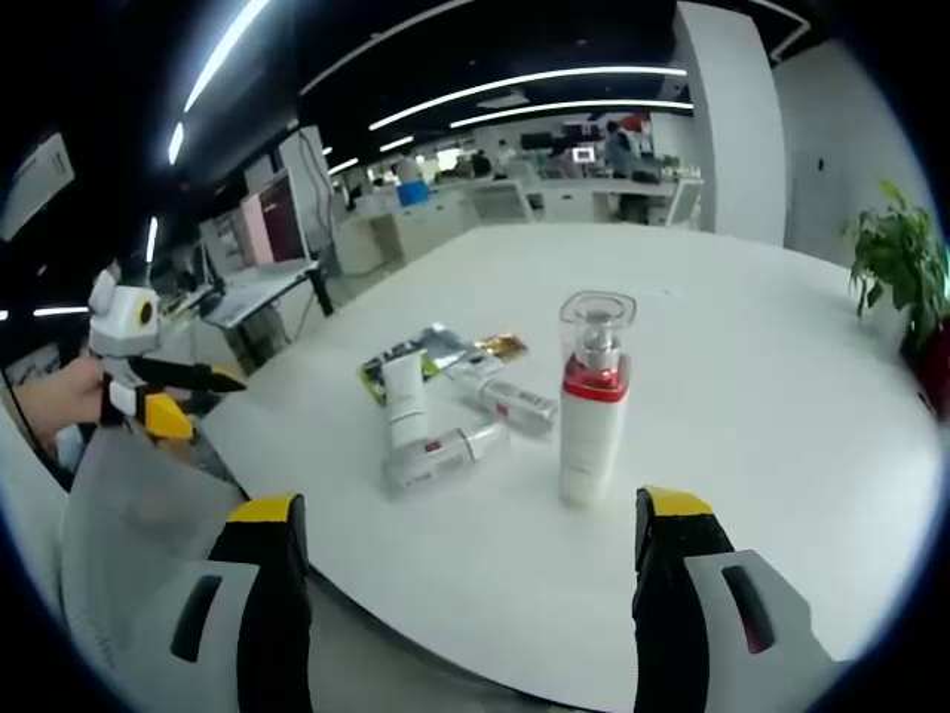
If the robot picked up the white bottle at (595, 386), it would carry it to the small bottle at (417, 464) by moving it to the left in the frame.
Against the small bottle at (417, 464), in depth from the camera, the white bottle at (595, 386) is closer.
